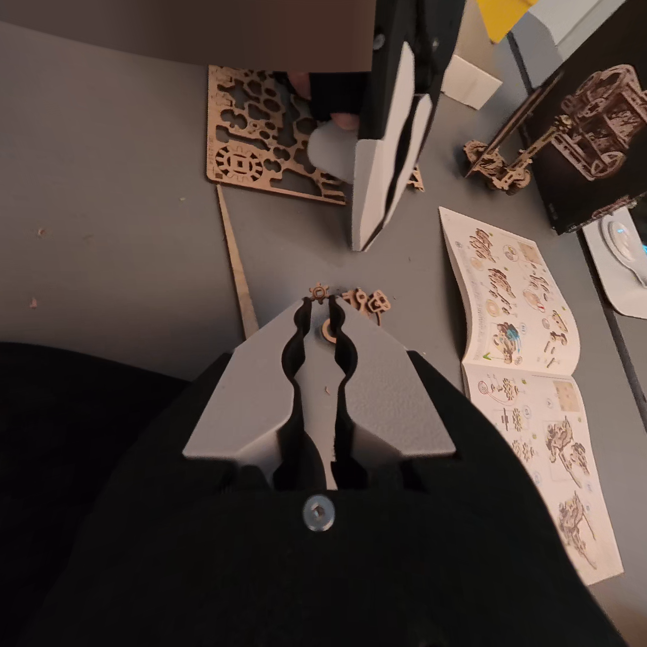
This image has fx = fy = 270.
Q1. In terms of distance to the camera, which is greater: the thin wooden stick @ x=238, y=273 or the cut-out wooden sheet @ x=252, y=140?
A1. That's the cut-out wooden sheet.

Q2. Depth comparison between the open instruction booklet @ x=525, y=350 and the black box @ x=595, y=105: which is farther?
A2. The black box, by depth.

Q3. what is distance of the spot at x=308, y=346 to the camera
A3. Around 169 millimeters.

